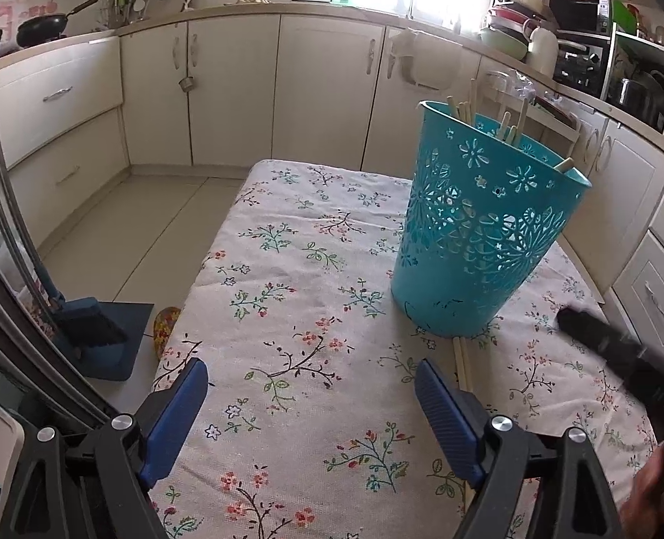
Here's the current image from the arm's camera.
[INFO] estimated 3D distance, pixel (460,300) to pixel (160,227): 1051 mm
[INFO] point-to-point distance pixel (504,219)–pixel (533,380): 157 mm
[INFO] depth to pixel (533,380): 205 mm
[INFO] d(pixel (318,230), pixel (208,305)): 141 mm
[INFO] deeper of pixel (160,227) and pixel (460,300): pixel (160,227)
[INFO] more distant: pixel (318,230) or pixel (504,219): pixel (318,230)
